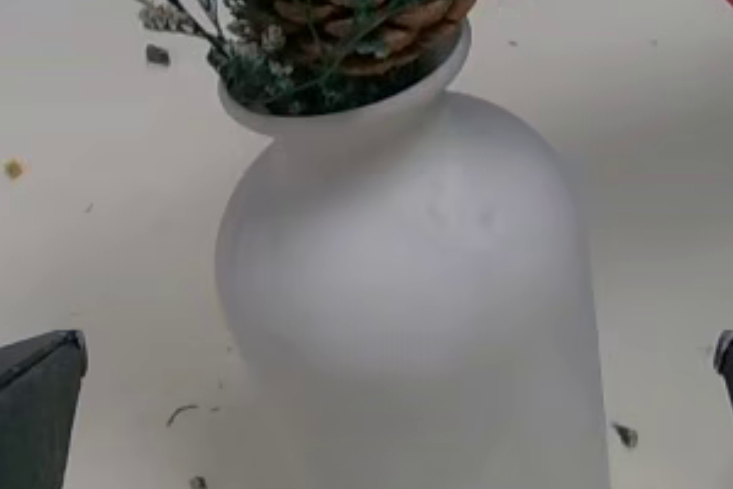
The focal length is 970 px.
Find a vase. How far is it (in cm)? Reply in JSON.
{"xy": [406, 289], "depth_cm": 16.5}
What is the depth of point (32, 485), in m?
0.086
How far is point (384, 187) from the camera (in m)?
0.162
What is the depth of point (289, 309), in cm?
17.4
